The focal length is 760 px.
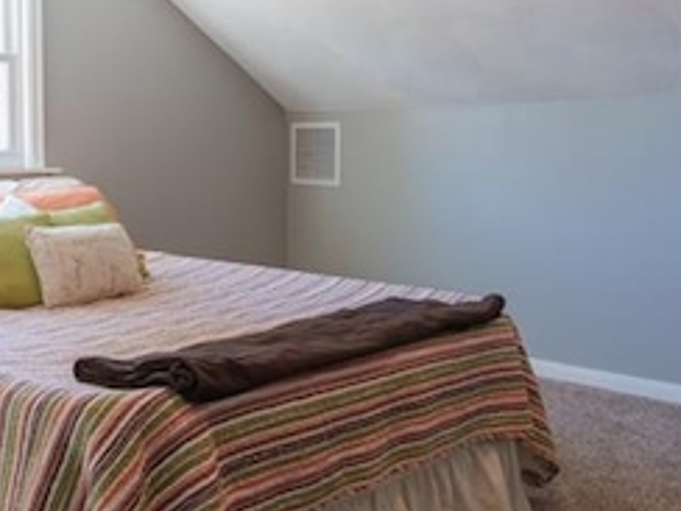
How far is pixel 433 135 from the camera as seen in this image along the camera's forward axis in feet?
14.1

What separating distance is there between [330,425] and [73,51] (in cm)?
260

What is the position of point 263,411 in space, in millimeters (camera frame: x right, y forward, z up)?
(-175, 1641, -322)

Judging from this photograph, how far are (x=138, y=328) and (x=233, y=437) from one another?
25.4 inches

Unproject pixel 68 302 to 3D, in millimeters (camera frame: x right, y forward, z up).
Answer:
(-867, 2313, -154)

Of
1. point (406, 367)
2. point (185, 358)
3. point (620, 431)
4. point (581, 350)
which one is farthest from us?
point (581, 350)

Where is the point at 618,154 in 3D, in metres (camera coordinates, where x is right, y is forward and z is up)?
(1.21, 3.82, 0.48)

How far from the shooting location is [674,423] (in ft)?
11.6

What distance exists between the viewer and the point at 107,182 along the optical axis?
149 inches

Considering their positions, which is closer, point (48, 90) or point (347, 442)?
point (347, 442)

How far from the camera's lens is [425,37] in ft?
12.1

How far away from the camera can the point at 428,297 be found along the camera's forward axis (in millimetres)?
2524

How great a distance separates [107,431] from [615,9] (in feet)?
8.85

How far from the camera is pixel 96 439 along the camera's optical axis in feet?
4.41

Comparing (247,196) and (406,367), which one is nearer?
(406,367)

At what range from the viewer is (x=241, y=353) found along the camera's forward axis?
5.79 ft

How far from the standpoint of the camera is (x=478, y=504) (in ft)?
7.56

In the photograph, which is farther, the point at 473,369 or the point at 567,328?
the point at 567,328

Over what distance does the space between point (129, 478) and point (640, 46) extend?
2.87 m

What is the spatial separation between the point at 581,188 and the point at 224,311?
223cm

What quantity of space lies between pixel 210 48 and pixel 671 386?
2788 millimetres

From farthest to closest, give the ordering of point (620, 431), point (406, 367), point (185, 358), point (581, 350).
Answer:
point (581, 350) → point (620, 431) → point (406, 367) → point (185, 358)

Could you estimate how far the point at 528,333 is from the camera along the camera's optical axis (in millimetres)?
4171
